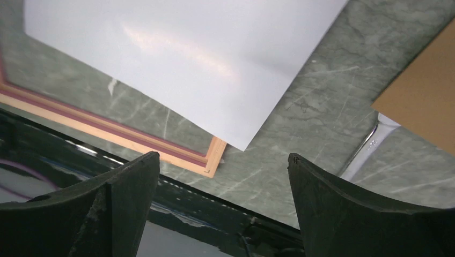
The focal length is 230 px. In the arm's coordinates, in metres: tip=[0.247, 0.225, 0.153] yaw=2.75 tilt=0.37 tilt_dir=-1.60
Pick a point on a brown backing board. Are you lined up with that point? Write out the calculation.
Brown backing board: at (416, 101)
Going straight down, the gripper lands at: (244, 82)
Error right in the picture ~ 0.186 m
Error up in the picture ~ -0.009 m
Picture right, in the arm's axes = (cos(yaw), sin(yaw)) = (cos(2.75), sin(2.75)) = (-0.924, 0.382)
Picture up, in the arm's axes = (-sin(yaw), cos(yaw)) = (-0.382, -0.924)
Move = error right * picture right + error up * picture up = 0.186 * (-0.924, 0.382) + (-0.009) * (-0.382, -0.924) = (-0.168, 0.079) m
Target = tip + move = (0.247, 0.225) + (-0.168, 0.079) = (0.079, 0.304) m
Length of the move = sqrt((-0.168)**2 + 0.079**2) = 0.186 m
Lined up (within 0.02 m)? 0.186 >= 0.02, so no
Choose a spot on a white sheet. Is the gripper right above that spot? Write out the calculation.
White sheet: at (212, 54)
Going straight down, the gripper lands at: (244, 82)
Error right in the picture ~ -0.036 m
Error up in the picture ~ 0.030 m
Picture right, in the arm's axes = (cos(yaw), sin(yaw)) = (cos(2.75), sin(2.75)) = (-0.924, 0.382)
Picture up, in the arm's axes = (-sin(yaw), cos(yaw)) = (-0.382, -0.924)
Move = error right * picture right + error up * picture up = -0.036 * (-0.924, 0.382) + 0.030 * (-0.382, -0.924) = (0.022, -0.041) m
Target = tip + move = (0.247, 0.225) + (0.022, -0.041) = (0.269, 0.184) m
Length of the move = sqrt(0.022**2 + (-0.041)**2) = 0.047 m
Lined up (within 0.02 m)? 0.047 >= 0.02, so no
